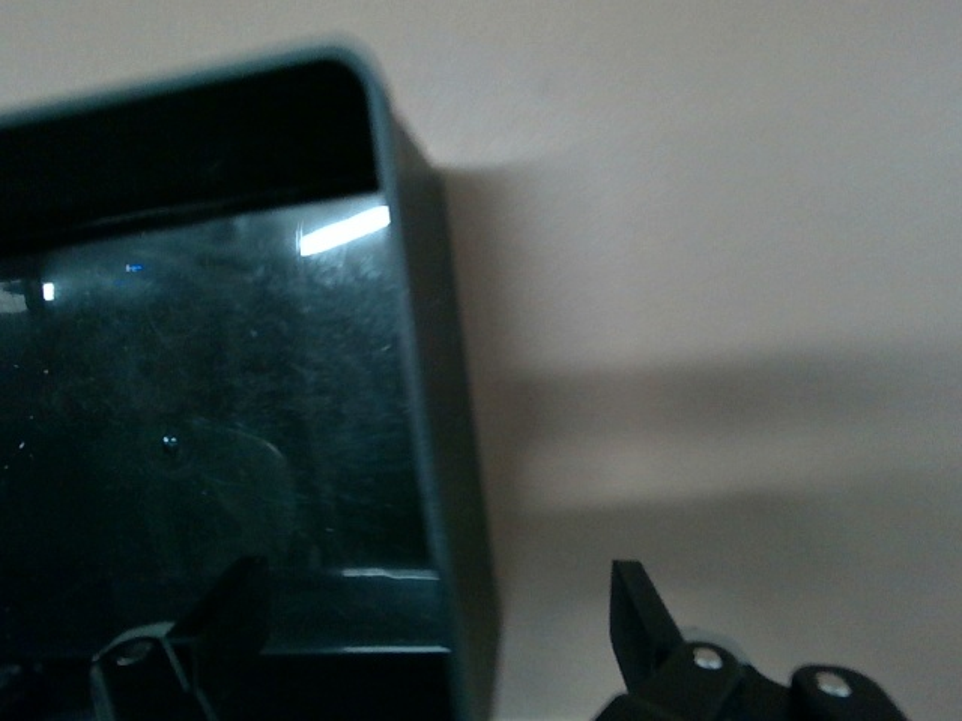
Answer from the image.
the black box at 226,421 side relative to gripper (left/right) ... Left
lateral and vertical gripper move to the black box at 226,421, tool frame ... Left 11 cm; up 2 cm
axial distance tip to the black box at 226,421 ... 11 cm
